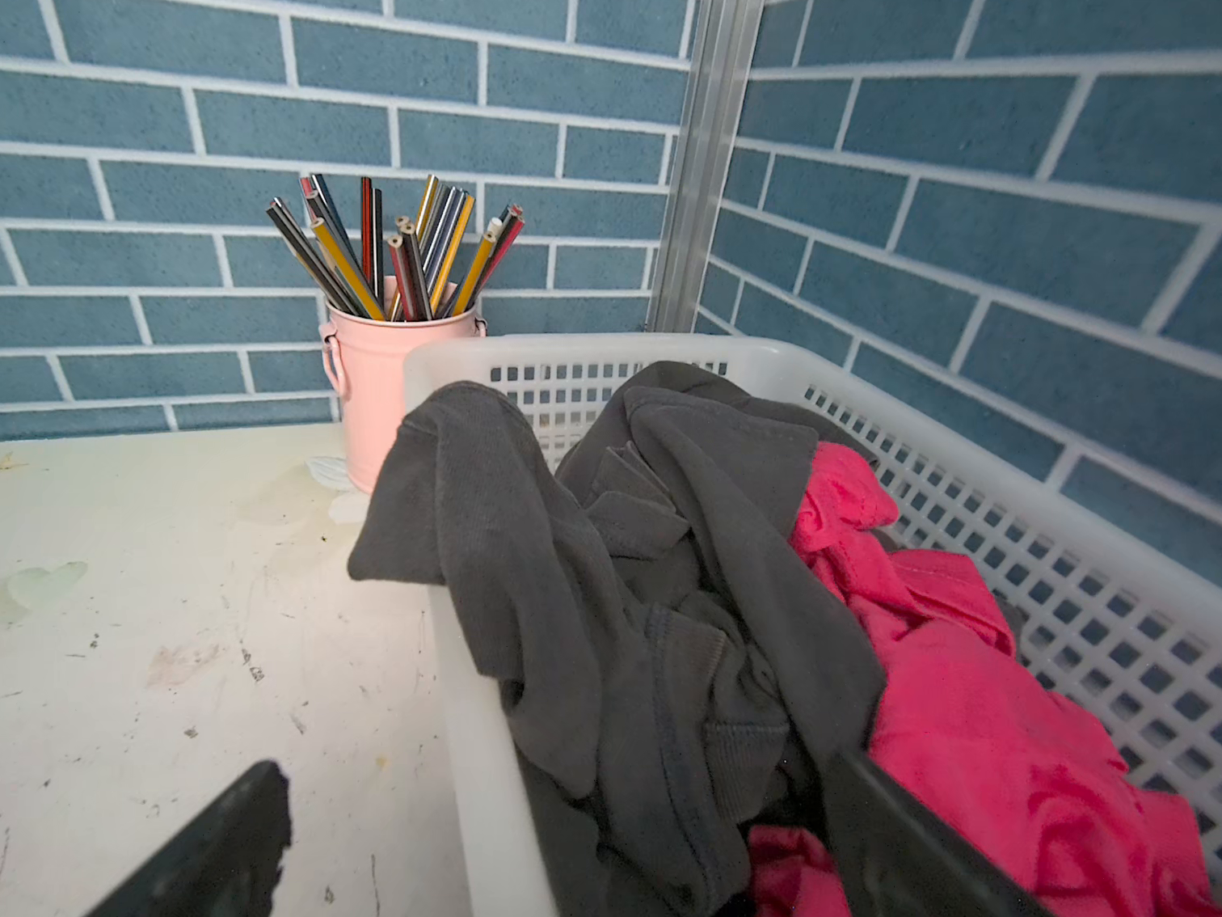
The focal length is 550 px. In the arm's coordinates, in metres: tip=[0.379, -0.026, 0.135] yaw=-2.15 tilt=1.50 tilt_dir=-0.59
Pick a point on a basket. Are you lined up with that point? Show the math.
Basket: at (481, 802)
Where the gripper would land if lowered vertically: (530, 872)
Gap right in the picture: about -0.010 m
Gap up in the picture: about 0.012 m
Picture right, in the arm's axes = (cos(yaw), sin(yaw)) = (cos(-2.15), sin(-2.15)) = (-0.547, -0.837)
Picture up, in the arm's axes = (-sin(yaw), cos(yaw)) = (0.837, -0.547)
Move = gap right * picture right + gap up * picture up = -0.010 * (-0.547, -0.837) + 0.012 * (0.837, -0.547) = (0.016, 0.002) m
New position = tip + move = (0.379, -0.026) + (0.016, 0.002) = (0.395, -0.024) m
Length of the move = sqrt(0.016^2 + 0.002^2) = 0.016 m
Lined up (within 0.02 m)? 0.016 < 0.02, so yes
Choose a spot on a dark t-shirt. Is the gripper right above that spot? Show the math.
Dark t-shirt: at (597, 593)
Where the gripper would land if lowered vertically: (530, 872)
Gap right in the picture: about 0.019 m
Gap up in the picture: about 0.065 m
Picture right, in the arm's axes = (cos(yaw), sin(yaw)) = (cos(-2.15), sin(-2.15)) = (-0.547, -0.837)
Picture up, in the arm's axes = (-sin(yaw), cos(yaw)) = (0.837, -0.547)
Move = gap right * picture right + gap up * picture up = 0.019 * (-0.547, -0.837) + 0.065 * (0.837, -0.547) = (0.044, -0.051) m
New position = tip + move = (0.379, -0.026) + (0.044, -0.051) = (0.423, -0.077) m
Length of the move = sqrt(0.044^2 + (-0.051)^2) = 0.067 m
Lined up (within 0.02 m)? 0.067 >= 0.02, so no
